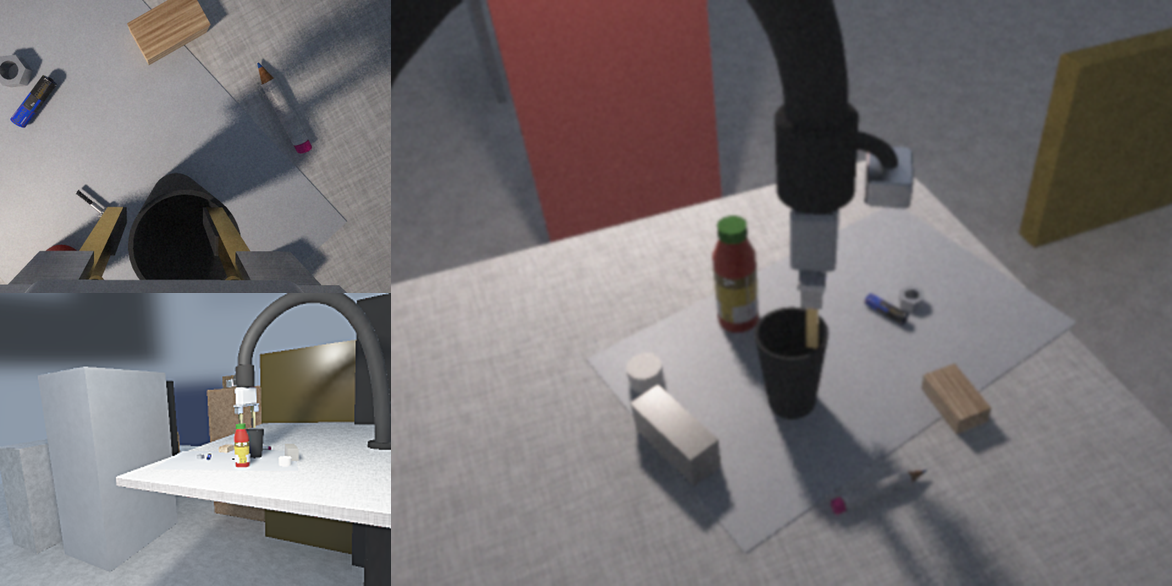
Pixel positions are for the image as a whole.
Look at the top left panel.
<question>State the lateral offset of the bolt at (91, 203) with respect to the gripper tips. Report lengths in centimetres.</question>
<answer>6.8 to the left</answer>
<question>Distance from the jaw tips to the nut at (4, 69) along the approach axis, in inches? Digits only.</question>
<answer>3.5</answer>
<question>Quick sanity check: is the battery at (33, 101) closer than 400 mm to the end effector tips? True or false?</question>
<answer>True</answer>
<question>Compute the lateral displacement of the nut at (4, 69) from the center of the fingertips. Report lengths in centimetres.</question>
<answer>14.7 to the left</answer>
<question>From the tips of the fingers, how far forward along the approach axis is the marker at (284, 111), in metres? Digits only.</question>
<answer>0.087</answer>
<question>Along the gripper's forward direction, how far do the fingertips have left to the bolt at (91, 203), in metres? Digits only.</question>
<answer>0.089</answer>
